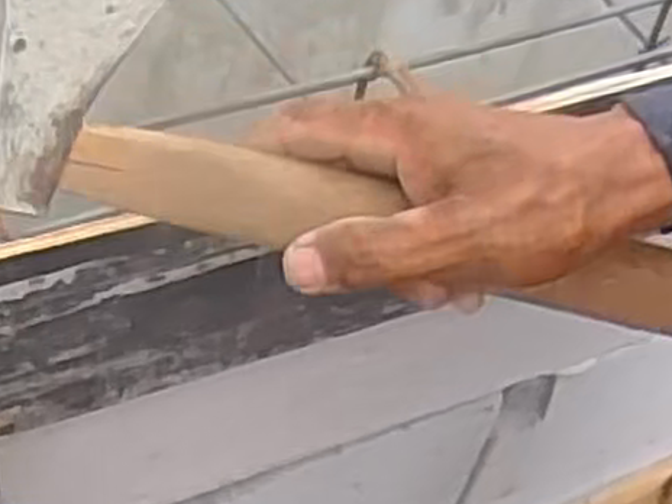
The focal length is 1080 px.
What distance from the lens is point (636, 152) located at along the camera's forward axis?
416 mm

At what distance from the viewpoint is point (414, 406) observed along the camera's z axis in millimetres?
809

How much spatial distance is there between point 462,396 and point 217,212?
0.456 m

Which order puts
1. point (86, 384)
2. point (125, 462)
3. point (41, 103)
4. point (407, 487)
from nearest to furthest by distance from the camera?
point (41, 103)
point (86, 384)
point (125, 462)
point (407, 487)

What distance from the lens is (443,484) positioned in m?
0.942

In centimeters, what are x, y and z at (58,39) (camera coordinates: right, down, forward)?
(-9.9, -7.6, 37.6)

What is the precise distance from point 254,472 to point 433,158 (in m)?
0.416

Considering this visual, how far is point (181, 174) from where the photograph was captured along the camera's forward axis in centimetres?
40.1

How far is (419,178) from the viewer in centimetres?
40.9

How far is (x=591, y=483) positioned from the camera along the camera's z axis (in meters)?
1.102

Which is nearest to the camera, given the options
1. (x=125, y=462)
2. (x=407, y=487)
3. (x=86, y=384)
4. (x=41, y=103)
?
(x=41, y=103)

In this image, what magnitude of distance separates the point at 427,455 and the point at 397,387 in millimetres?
129

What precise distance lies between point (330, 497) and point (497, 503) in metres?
0.231

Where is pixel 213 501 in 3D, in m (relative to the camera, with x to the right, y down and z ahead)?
(-0.086, 0.175, 0.765)

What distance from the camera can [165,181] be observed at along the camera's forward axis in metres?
0.401

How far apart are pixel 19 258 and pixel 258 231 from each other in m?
0.115

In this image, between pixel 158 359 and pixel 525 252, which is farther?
pixel 158 359

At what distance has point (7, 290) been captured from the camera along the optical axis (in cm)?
46.9

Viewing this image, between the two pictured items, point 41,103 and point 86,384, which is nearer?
point 41,103

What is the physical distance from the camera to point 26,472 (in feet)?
2.063

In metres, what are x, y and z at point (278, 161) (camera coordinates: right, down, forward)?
(-0.022, -0.034, 0.409)

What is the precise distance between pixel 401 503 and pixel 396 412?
0.546 ft

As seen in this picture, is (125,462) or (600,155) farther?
(125,462)
